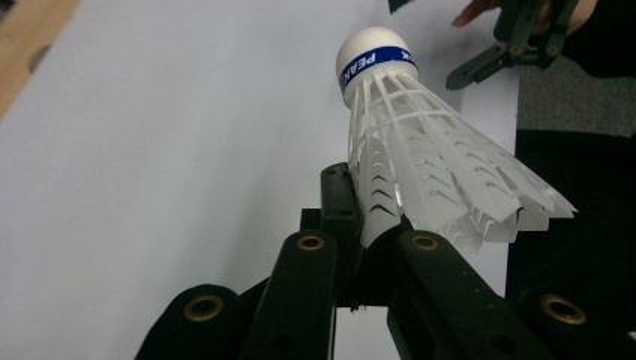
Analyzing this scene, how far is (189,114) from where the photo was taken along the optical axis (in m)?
0.327

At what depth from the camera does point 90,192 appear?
0.300 metres

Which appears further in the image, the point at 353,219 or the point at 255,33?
the point at 255,33

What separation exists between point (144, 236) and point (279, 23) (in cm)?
26.3

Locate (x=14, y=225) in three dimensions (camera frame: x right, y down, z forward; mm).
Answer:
(-271, 40, 289)

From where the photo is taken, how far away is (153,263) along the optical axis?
0.918ft

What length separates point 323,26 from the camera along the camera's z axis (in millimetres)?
364

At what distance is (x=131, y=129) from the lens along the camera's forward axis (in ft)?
1.053

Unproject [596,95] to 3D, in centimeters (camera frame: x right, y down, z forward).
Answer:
(100.8, -30.9, 117.1)

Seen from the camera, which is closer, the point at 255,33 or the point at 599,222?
the point at 599,222

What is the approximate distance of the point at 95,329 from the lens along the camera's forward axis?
0.859 ft

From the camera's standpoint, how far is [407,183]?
87 millimetres

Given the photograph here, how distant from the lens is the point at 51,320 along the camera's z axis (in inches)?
10.39

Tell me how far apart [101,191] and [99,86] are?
0.384 feet

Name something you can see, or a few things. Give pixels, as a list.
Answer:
- shuttlecock (419,158)

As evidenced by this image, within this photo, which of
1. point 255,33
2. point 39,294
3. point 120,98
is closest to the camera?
point 39,294

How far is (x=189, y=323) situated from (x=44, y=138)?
366 mm

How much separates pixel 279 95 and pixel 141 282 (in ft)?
0.705
